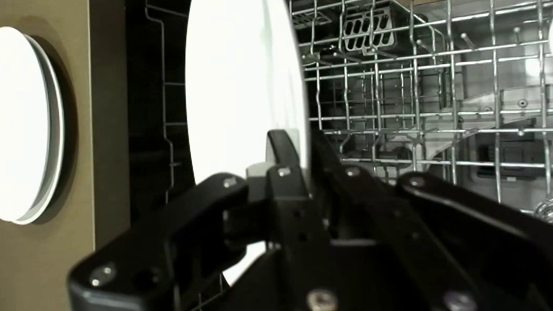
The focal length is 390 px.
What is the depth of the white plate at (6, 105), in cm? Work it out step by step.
True size ≈ 19.8 cm
Edges: (7, 27), (7, 220)
Apparent size = 220 - 27 = 193 px
Distance from the camera = focal length × true size / apparent size = 390 × 19.8 / 193 = 40.0 cm
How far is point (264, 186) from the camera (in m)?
0.124
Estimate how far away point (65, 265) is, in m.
0.382
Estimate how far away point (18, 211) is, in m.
0.386
